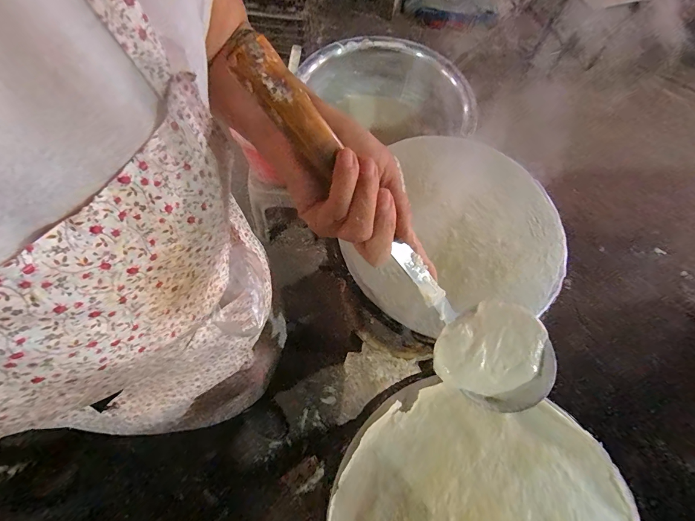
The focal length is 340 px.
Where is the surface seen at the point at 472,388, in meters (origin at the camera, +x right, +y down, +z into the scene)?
(0.110, 0.113, 0.298)

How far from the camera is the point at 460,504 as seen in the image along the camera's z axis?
0.41 metres

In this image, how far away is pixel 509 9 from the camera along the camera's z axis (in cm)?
212.0

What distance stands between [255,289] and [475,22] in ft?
8.74

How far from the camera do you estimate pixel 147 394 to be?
1.384ft

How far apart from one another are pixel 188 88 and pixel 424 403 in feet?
1.45

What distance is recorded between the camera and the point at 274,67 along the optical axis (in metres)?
0.20

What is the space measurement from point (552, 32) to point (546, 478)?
8.349 feet

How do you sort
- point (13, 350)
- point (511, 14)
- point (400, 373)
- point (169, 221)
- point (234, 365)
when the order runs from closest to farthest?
point (13, 350) < point (169, 221) < point (234, 365) < point (400, 373) < point (511, 14)

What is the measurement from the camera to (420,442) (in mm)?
446

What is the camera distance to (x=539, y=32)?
212.4cm

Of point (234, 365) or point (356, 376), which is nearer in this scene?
point (234, 365)

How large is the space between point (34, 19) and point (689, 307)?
7.127ft

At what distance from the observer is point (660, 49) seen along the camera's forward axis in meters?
1.94

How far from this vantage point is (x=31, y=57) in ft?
0.51

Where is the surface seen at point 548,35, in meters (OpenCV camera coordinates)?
(1.241, -1.390, 2.097)

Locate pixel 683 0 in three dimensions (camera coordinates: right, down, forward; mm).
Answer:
(1789, -1382, 1808)

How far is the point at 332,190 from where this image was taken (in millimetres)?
230

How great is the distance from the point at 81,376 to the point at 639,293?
218.0cm

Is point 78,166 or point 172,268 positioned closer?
point 78,166

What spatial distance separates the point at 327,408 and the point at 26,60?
1.28m

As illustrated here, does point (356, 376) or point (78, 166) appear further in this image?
point (356, 376)

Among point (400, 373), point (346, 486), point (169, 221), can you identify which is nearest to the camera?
point (169, 221)
